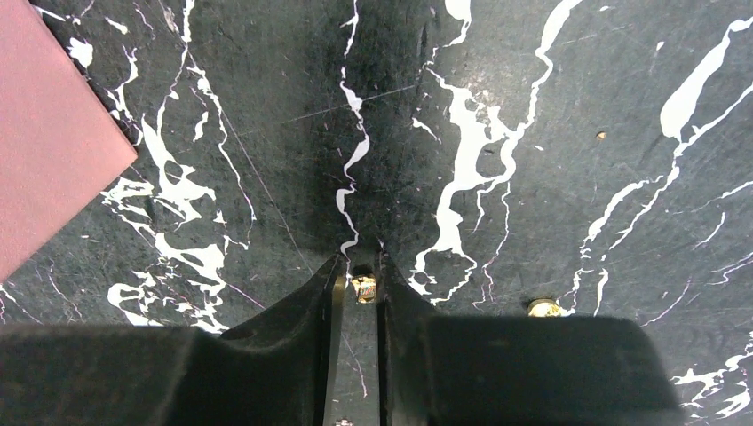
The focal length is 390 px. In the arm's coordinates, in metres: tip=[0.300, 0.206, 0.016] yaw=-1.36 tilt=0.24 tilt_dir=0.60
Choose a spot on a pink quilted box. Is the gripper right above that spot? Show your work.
Pink quilted box: at (44, 133)
Spot straight below the gripper: (357, 256)
Error right in the image ≈ -0.077 m
Error up in the image ≈ 0.062 m
Image right, in the arm's axes = (cos(yaw), sin(yaw)) = (cos(-1.36), sin(-1.36)) = (0.209, -0.978)
Image up, in the arm's axes = (-sin(yaw), cos(yaw)) = (0.978, 0.209)
Move = error right × image right + error up × image up = -0.077 × (0.209, -0.978) + 0.062 × (0.978, 0.209) = (0.045, 0.088) m
Goal = tip + move = (0.300, 0.206) + (0.045, 0.088) = (0.345, 0.294) m
Length of the move = √(0.045² + 0.088²) = 0.099 m
Lined up (within 0.02 m)? 0.099 ≥ 0.02, so no
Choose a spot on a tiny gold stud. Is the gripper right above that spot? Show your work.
Tiny gold stud: at (364, 287)
Spot straight below the gripper: (357, 256)
Error right in the image ≈ 0.002 m
Error up in the image ≈ -0.014 m
Image right, in the arm's axes = (cos(yaw), sin(yaw)) = (cos(-1.36), sin(-1.36)) = (0.209, -0.978)
Image up, in the arm's axes = (-sin(yaw), cos(yaw)) = (0.978, 0.209)
Move = error right × image right + error up × image up = 0.002 × (0.209, -0.978) + (-0.014) × (0.978, 0.209) = (-0.013, -0.005) m
Goal = tip + move = (0.300, 0.206) + (-0.013, -0.005) = (0.287, 0.201) m
Length of the move = √((-0.013)² + (-0.005)²) = 0.014 m
Lined up (within 0.02 m)? 0.014 < 0.02, so yes
